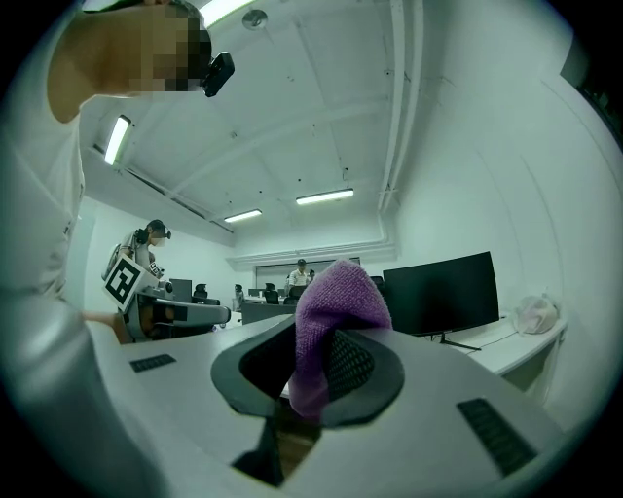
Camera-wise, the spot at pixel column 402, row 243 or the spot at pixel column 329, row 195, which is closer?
spot at pixel column 329, row 195
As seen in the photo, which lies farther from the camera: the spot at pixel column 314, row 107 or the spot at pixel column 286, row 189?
spot at pixel column 286, row 189
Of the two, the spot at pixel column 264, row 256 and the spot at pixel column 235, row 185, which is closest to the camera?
spot at pixel column 235, row 185
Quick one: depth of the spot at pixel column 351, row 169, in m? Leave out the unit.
2.94
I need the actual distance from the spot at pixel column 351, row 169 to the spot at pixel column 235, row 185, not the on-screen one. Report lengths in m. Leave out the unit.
2.80
